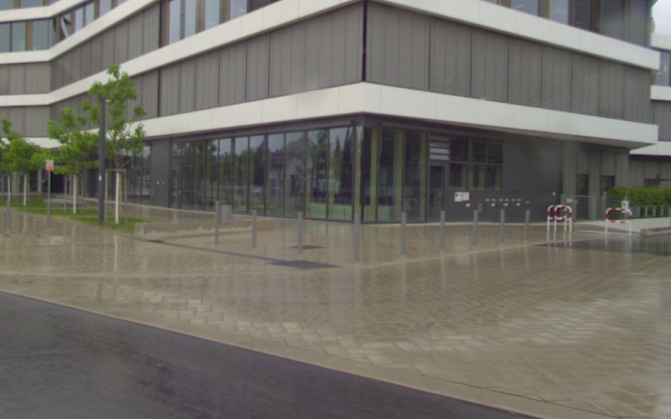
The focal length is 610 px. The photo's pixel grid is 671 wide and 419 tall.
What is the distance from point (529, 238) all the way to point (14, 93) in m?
55.4

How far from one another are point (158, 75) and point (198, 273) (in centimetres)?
2966

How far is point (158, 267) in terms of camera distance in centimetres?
1133

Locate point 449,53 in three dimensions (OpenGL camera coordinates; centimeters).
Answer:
(478, 648, -2637)

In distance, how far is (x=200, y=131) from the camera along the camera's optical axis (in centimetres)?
3227

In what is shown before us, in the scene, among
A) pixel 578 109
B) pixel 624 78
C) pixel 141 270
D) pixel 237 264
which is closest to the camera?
pixel 141 270

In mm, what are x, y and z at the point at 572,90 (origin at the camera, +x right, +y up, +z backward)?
(12019, 5975, -32748)

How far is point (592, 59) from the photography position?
34.0 meters

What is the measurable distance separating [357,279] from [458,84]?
55.7ft

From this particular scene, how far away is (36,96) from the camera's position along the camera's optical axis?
5691 centimetres

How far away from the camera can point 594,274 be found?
35.5 feet

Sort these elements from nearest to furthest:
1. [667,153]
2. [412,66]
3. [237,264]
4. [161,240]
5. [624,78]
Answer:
1. [237,264]
2. [161,240]
3. [412,66]
4. [624,78]
5. [667,153]

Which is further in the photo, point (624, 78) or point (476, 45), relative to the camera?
point (624, 78)

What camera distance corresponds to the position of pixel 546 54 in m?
31.2

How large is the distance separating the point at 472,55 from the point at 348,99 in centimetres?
730

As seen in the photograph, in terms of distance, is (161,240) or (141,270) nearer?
(141,270)

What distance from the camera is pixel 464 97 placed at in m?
26.9

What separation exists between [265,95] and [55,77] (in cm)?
3664

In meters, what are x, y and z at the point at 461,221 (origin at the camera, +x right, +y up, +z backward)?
(5.59, -0.49, -28.47)

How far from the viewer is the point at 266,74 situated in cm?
2807

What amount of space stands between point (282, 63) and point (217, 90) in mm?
5932

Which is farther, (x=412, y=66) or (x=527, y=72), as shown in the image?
(x=527, y=72)

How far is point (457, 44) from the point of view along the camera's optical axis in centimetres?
2665
